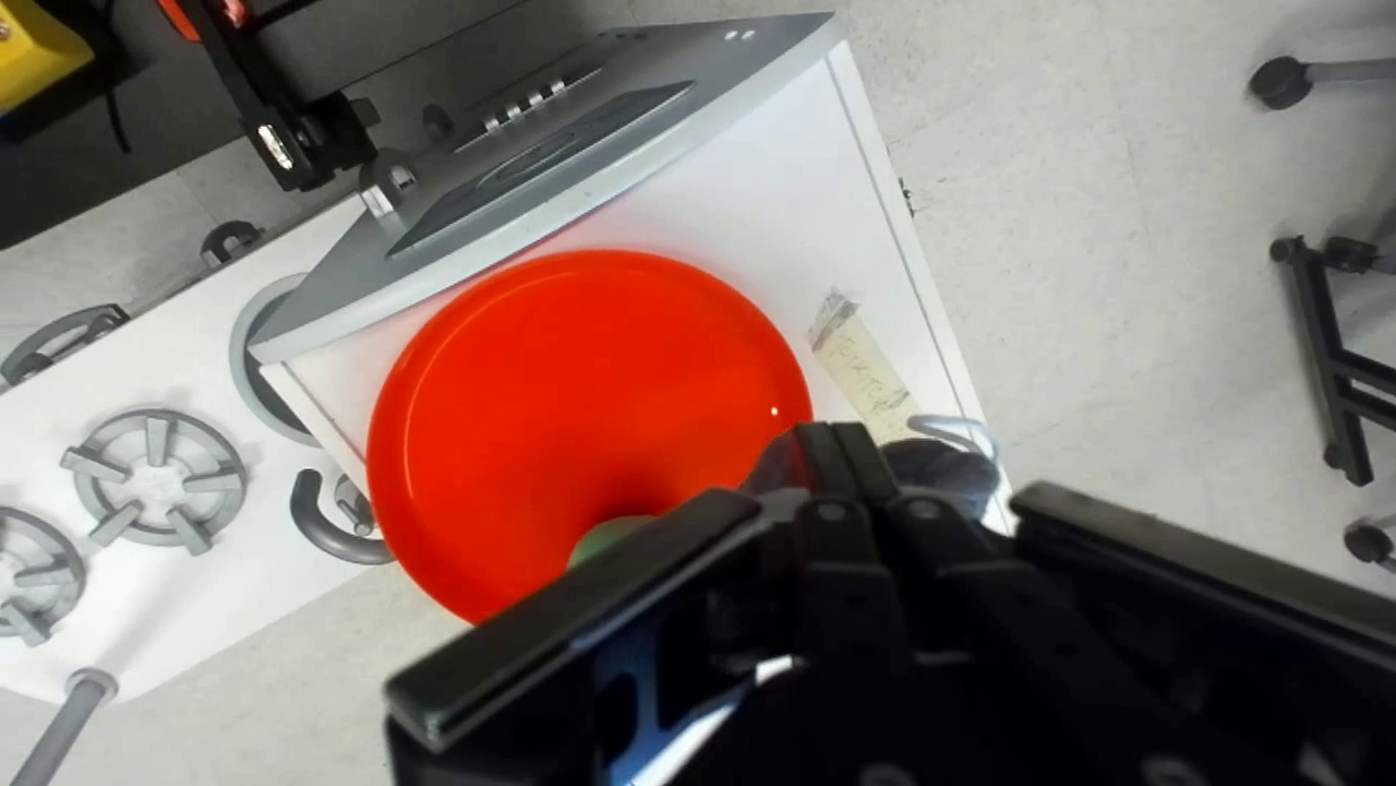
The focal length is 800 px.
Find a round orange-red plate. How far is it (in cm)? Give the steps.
Position in the image: (593, 391)
Endpoints: (374, 508), (753, 305)
Apparent span = sqrt((753 - 374)^2 + (508 - 305)^2) = 430 px
True span: about 17.3 cm
Distance from the camera = focal length * true span / apparent span = 800 * 17.3 / 430 = 32.2 cm
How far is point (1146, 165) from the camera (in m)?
1.259
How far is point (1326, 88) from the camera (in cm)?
125.5
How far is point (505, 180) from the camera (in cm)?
32.2
